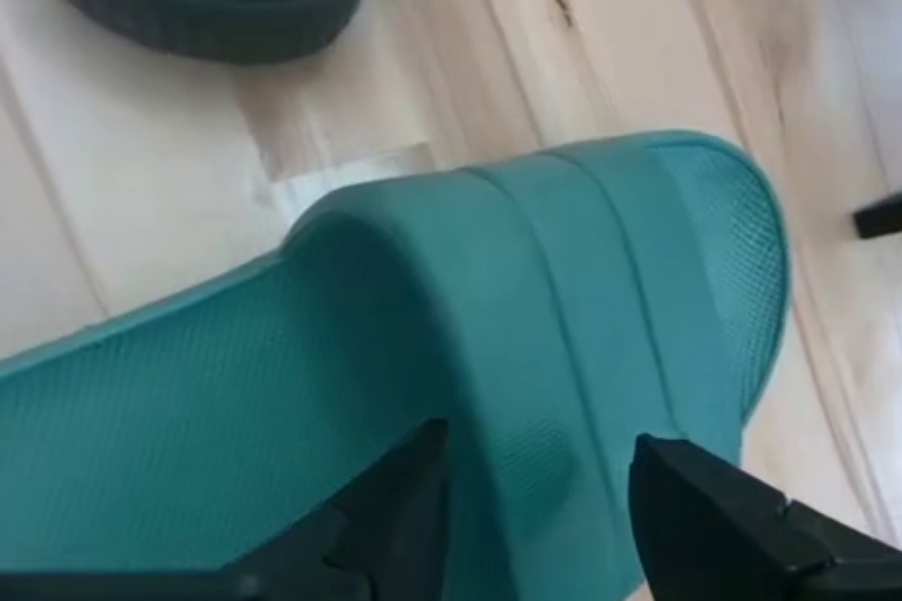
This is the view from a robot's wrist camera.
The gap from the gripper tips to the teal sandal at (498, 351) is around 0.7 in.
